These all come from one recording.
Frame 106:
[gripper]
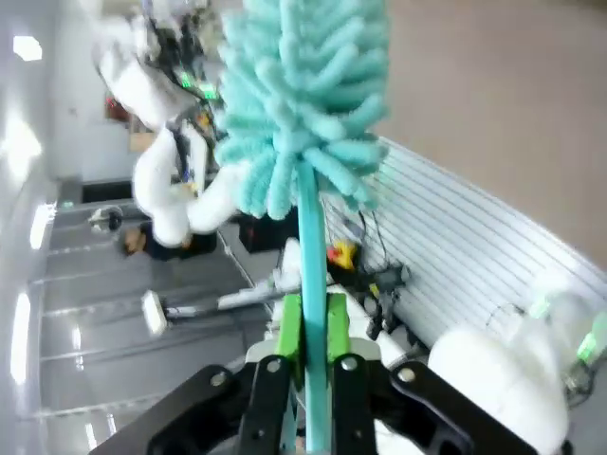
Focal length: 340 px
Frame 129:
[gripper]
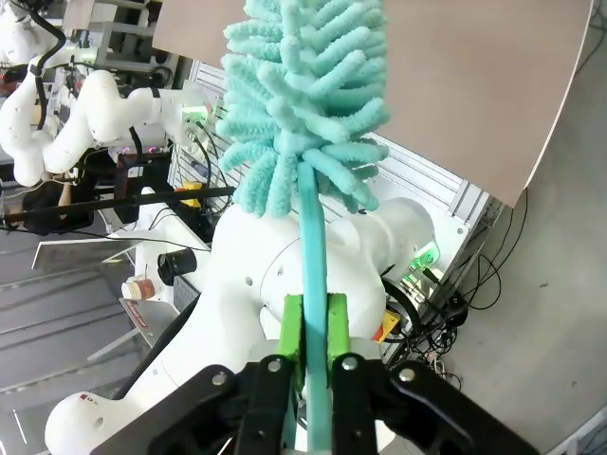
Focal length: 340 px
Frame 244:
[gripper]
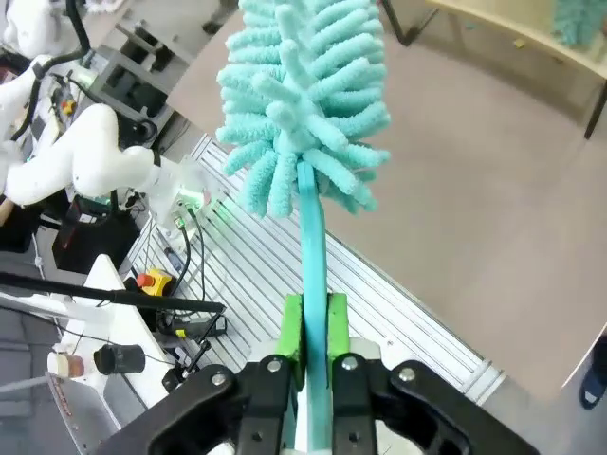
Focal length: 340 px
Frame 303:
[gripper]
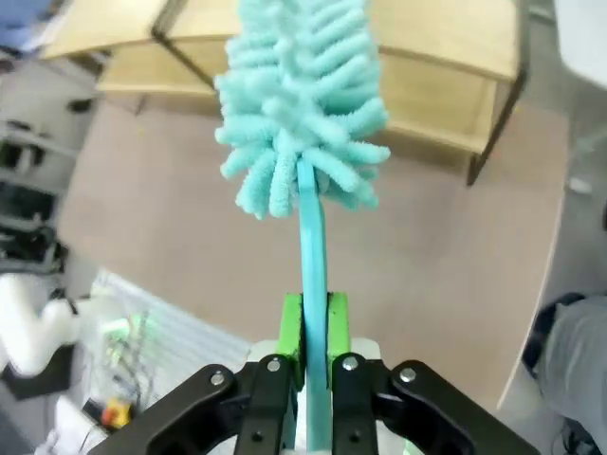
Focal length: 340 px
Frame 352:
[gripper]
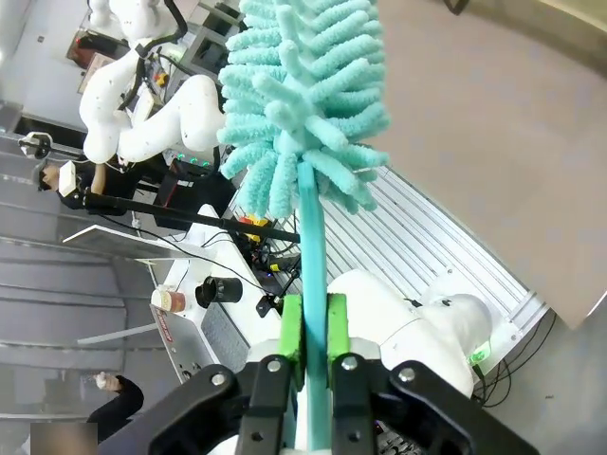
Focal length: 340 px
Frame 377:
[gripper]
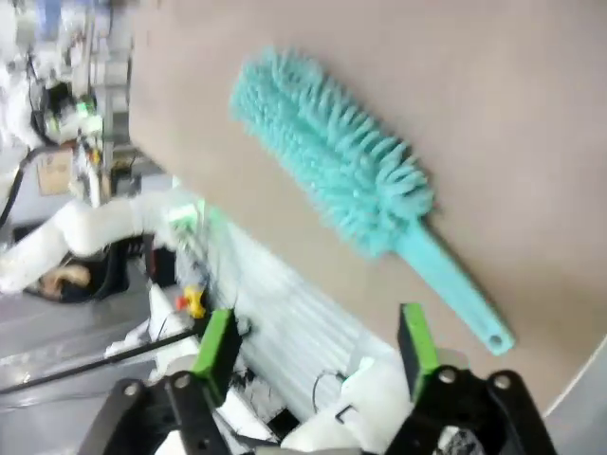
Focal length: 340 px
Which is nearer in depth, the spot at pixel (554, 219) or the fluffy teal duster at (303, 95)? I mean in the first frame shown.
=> The fluffy teal duster at (303, 95).
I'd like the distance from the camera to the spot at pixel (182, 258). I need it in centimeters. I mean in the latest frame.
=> 114.0 cm.
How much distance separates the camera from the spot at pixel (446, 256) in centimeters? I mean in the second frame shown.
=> 62.7 cm.
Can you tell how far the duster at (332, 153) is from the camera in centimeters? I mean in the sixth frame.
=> 31.3 cm.
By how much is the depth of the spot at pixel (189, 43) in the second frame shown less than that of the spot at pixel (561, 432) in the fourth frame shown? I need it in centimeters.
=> 27.1 cm.
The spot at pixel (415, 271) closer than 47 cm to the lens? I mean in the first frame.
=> No.
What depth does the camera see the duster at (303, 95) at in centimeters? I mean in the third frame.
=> 11.7 cm.
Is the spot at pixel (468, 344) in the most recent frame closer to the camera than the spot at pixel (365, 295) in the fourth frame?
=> Yes.
